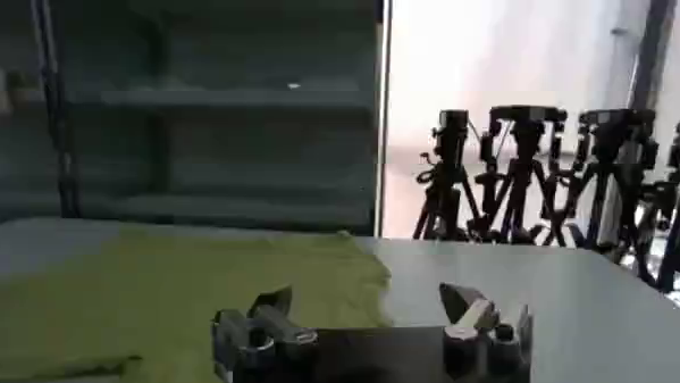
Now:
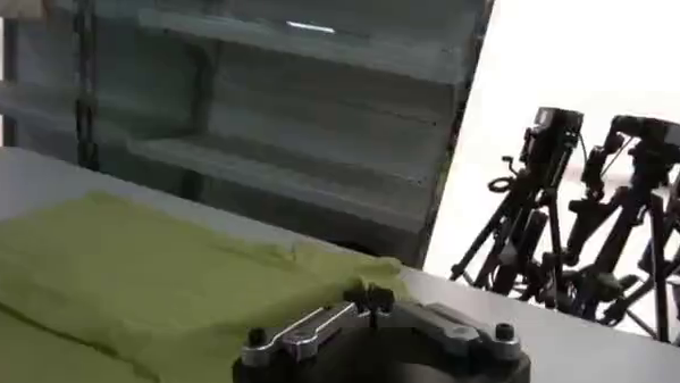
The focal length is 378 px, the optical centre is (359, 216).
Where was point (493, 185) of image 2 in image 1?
[421, 178]
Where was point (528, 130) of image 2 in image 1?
[434, 129]
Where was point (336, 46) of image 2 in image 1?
[272, 93]
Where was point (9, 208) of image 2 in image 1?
[73, 249]
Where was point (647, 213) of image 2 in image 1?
[533, 174]
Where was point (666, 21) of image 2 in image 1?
[518, 32]
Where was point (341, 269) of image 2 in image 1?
[311, 243]
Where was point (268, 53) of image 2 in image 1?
[214, 108]
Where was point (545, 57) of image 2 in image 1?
[438, 72]
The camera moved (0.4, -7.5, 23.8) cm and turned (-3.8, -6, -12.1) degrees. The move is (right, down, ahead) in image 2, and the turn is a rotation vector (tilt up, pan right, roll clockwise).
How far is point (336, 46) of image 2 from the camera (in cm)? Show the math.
Match in image 1: (272, 93)
Lens distortion: small
Corrected for the turn = (272, 93) rotated by (3.8, 6, 12.1) degrees = (341, 55)
Parallax in y = 55 − 46 = 9 px, too small to triangulate
Estimated depth ≈ 89.5 cm
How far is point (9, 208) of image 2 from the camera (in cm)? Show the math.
Match in image 1: (73, 249)
Lens distortion: small
Corrected for the turn = (73, 249) rotated by (3.8, 6, 12.1) degrees = (132, 170)
Parallax in x = 132 − 9 = 123 px
Pixels from centre = 132 − 359 = -227 px
Depth = (focal length × move right − pixels from centre × move ahead) ÷ parallax = (378 × 0.4 − (-227) × 23.8) ÷ 123 = (151.2 − (-5402.6)) ÷ 123 = 5553.8 ÷ 123 = 45.2 cm
